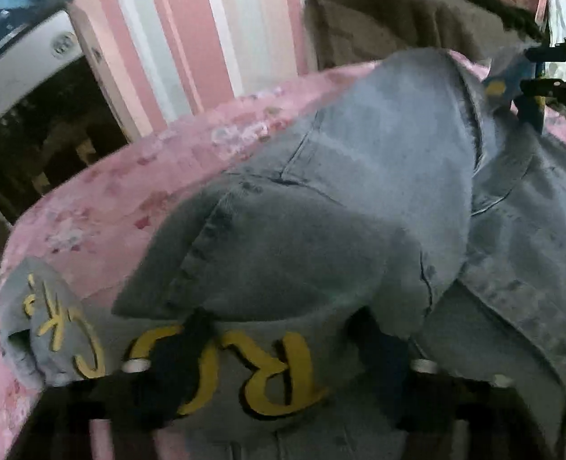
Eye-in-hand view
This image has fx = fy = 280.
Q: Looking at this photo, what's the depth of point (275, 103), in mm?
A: 368 mm
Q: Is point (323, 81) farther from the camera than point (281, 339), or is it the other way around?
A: Point (323, 81)
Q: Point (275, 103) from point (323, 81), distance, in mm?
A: 105 mm
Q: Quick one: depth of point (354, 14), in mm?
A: 575 mm
